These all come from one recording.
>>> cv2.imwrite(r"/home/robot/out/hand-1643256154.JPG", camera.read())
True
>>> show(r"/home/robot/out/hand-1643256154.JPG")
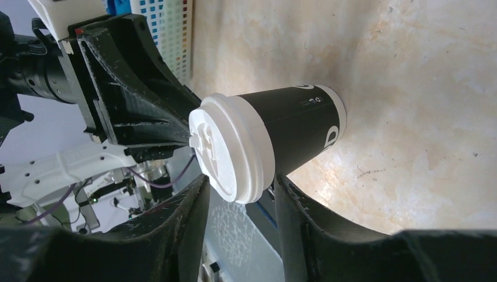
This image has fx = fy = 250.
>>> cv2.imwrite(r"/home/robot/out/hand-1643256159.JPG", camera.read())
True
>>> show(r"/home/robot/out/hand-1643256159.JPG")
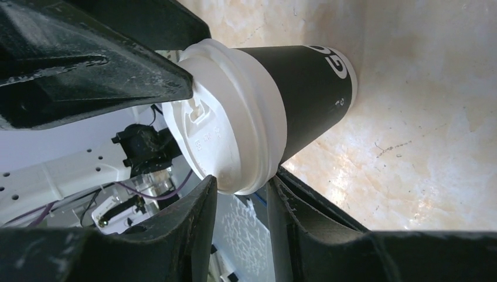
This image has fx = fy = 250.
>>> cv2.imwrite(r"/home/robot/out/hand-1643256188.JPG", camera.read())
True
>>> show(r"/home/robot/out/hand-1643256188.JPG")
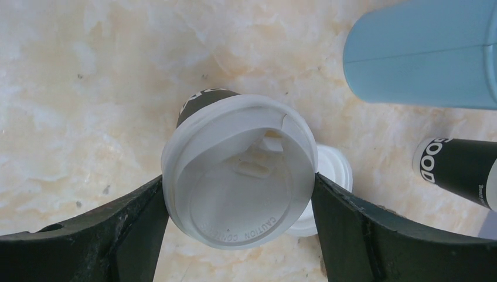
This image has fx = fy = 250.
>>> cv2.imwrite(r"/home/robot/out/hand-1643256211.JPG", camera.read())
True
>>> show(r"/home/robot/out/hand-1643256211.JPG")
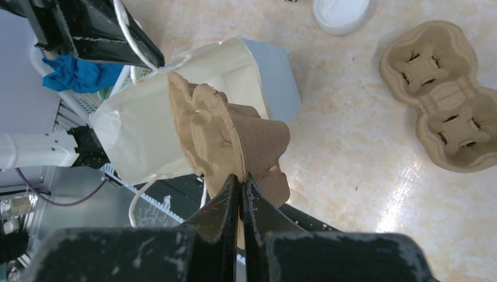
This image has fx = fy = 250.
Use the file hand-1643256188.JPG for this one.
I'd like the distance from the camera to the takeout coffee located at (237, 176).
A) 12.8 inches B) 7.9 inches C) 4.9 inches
C
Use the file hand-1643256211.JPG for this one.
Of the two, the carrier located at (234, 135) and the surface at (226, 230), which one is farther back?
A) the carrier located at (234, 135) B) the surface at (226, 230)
A
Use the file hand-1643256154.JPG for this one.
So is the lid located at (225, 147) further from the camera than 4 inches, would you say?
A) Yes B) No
A
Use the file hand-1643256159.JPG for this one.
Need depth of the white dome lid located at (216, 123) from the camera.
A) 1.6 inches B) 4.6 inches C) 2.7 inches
B
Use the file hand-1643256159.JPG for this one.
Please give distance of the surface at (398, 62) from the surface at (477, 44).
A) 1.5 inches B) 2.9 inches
A
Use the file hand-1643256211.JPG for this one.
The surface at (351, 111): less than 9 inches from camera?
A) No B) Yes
A
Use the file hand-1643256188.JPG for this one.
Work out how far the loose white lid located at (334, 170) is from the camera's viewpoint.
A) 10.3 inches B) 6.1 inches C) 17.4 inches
A
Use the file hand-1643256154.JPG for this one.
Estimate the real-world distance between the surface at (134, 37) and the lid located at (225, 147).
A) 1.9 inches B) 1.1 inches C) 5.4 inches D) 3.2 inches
C
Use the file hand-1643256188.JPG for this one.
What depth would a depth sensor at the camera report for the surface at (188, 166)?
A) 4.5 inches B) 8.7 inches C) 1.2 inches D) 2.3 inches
A
